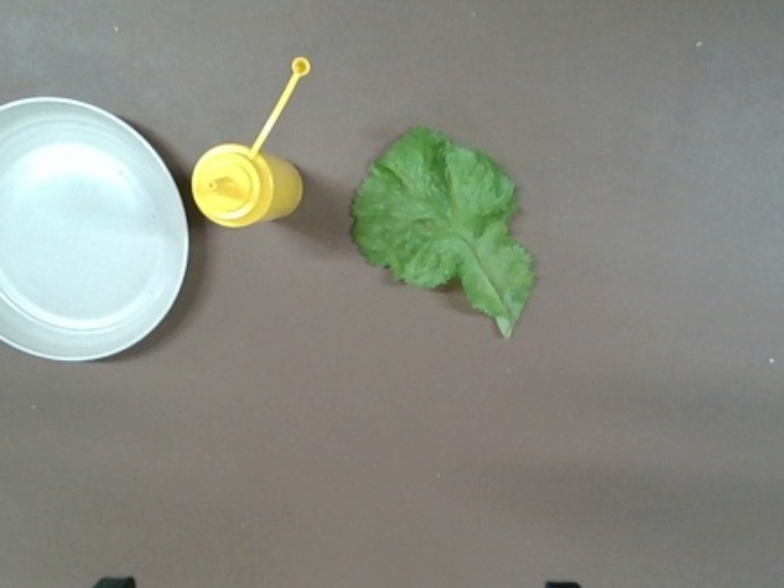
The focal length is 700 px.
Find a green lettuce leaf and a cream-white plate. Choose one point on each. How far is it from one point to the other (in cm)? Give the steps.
Green lettuce leaf: pixel (433, 207), depth ≈ 52.0 cm
Cream-white plate: pixel (58, 208), depth ≈ 53.9 cm
Difference in the image plane ≈ 29.1 cm
Depth difference = 53.9 - 52.0 = 1.9 cm
Total distance = √(difference in the image plane² + depth difference²) = √(29.1² + 1.9²) = 29.2 cm
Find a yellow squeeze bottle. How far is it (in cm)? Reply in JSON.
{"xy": [241, 185], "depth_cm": 38.8}
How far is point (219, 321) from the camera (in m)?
0.559
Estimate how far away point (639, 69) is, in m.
0.510
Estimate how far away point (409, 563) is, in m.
0.598
